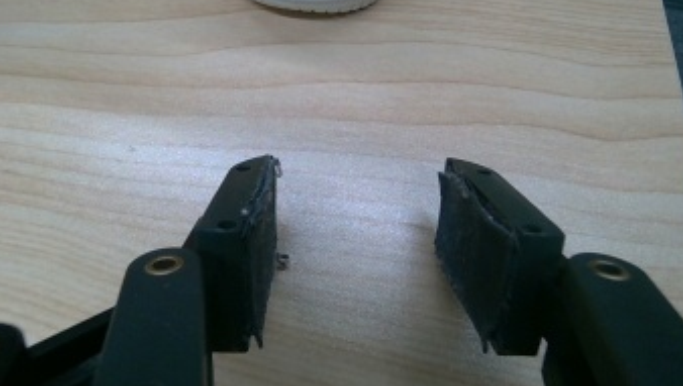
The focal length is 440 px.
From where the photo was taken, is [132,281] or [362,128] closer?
[132,281]

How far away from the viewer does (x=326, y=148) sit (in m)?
0.123

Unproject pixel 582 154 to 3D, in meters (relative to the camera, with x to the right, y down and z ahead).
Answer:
(0.067, -0.011, 0.125)

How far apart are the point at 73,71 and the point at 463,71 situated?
0.121 m

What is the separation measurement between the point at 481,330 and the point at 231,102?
91 millimetres

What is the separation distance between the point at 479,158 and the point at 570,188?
2.5 centimetres

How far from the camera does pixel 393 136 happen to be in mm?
125

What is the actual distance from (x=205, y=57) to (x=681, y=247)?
5.59 inches

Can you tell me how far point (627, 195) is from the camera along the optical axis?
0.120 m

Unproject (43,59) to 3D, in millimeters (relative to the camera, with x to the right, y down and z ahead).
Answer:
(-94, -42, 132)

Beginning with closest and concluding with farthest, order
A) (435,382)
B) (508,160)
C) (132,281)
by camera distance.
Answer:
1. (132,281)
2. (435,382)
3. (508,160)

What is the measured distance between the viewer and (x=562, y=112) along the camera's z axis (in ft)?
0.429

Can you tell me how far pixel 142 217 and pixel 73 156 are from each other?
1.14 inches

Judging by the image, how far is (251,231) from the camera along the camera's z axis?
7.1cm

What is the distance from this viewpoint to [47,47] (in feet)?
0.440

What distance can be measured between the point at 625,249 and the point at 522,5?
0.086 meters

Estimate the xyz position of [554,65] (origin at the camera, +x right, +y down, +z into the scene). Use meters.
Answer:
(0.066, -0.040, 0.138)

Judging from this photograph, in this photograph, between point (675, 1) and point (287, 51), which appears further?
point (675, 1)

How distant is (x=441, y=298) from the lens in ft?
0.351

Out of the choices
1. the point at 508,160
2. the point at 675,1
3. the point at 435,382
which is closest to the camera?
the point at 435,382

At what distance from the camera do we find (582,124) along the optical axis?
0.129m

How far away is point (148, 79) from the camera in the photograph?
0.130m

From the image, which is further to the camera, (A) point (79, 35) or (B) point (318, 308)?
(A) point (79, 35)
